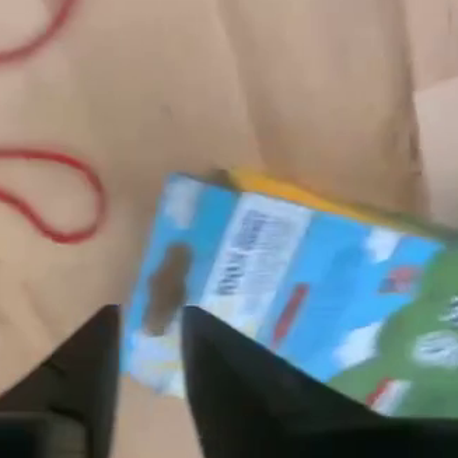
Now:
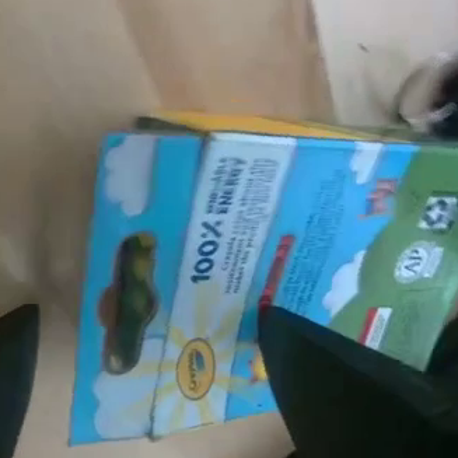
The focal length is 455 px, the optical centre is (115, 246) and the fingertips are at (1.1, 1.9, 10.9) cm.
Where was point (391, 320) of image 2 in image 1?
[408, 394]
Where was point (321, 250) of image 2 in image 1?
[335, 306]
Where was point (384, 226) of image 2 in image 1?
[402, 306]
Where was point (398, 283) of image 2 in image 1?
[416, 363]
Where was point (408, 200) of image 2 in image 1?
[430, 291]
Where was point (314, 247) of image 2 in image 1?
[328, 302]
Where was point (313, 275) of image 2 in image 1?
[326, 325]
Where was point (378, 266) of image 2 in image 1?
[395, 341]
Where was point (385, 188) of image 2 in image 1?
[405, 273]
